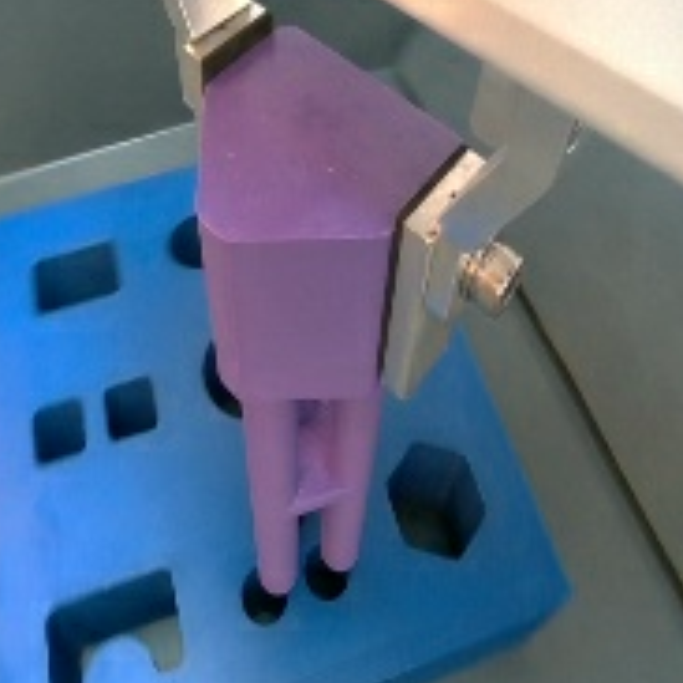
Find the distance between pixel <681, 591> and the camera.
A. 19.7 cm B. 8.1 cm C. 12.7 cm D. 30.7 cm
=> D.
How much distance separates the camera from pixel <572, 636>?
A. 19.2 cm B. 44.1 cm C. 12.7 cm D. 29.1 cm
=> D.
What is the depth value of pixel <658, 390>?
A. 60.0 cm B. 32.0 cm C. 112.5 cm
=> B.
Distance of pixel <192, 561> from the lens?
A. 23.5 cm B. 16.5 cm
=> A.
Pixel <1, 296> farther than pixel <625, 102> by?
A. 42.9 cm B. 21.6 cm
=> B.
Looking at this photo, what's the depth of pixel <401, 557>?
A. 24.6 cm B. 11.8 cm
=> A.
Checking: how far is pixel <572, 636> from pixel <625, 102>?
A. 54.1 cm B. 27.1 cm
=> B.
